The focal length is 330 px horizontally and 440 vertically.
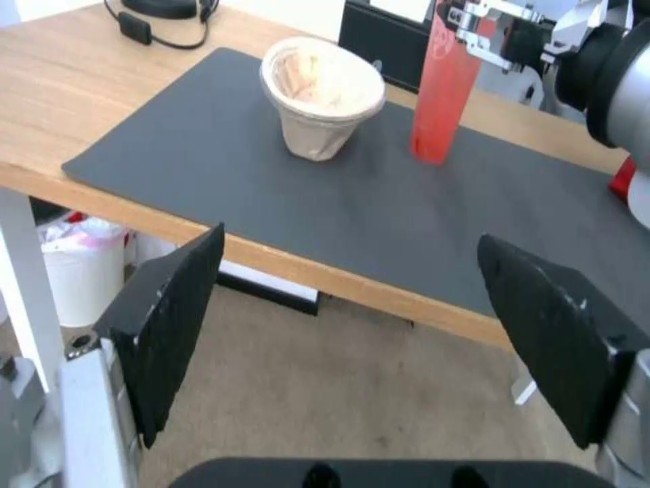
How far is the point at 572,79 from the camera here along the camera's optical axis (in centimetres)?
28.2

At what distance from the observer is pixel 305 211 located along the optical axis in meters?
0.342

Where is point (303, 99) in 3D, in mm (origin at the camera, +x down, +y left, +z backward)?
(-155, 26, -453)

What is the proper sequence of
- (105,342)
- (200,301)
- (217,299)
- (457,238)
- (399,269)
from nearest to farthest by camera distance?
(105,342)
(200,301)
(399,269)
(457,238)
(217,299)

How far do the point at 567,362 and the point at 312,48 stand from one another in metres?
0.455

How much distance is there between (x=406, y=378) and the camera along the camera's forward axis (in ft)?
3.972

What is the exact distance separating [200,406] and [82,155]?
0.852m

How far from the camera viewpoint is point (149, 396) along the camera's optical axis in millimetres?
85

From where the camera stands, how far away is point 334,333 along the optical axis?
1282mm

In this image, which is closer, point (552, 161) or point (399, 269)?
point (399, 269)

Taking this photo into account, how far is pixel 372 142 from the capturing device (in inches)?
18.84

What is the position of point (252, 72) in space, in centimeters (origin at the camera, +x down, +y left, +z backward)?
(-22.2, 11.7, -54.9)

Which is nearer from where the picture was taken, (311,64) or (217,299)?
(311,64)

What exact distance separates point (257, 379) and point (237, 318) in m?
0.212

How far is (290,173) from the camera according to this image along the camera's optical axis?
38.0 centimetres

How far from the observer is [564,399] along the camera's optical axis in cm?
8.9

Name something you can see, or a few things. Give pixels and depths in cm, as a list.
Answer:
- bowl (321, 95): 47.3 cm

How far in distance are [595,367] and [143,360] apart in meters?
0.111
